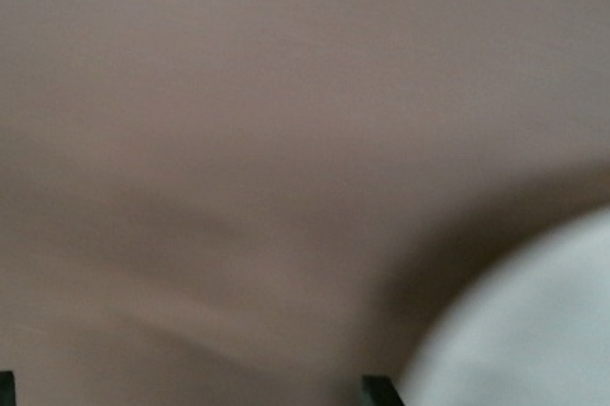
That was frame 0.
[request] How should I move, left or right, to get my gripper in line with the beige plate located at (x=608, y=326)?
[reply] right
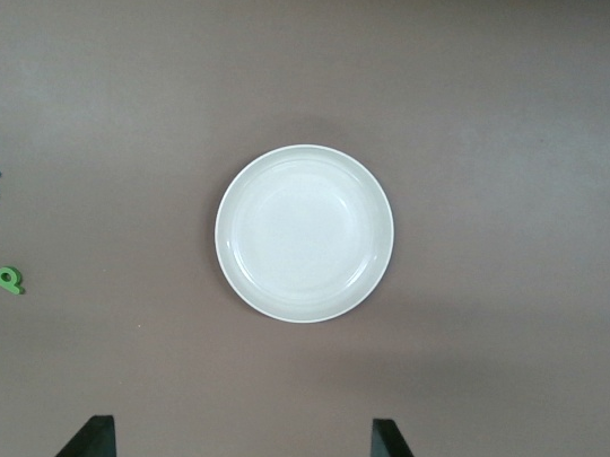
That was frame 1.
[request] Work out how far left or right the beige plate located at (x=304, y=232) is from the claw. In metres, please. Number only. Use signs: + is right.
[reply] 0.046
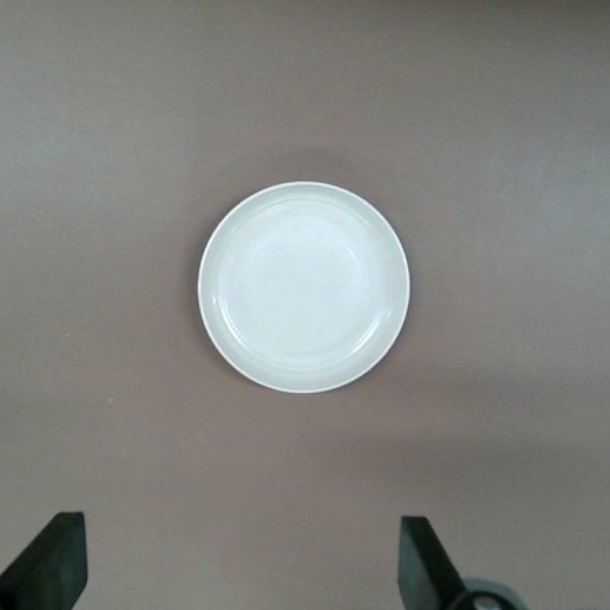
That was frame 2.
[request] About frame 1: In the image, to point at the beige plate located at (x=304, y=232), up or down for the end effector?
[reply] up
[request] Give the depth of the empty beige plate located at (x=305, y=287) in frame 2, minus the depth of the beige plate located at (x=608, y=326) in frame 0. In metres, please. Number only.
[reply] 0.318
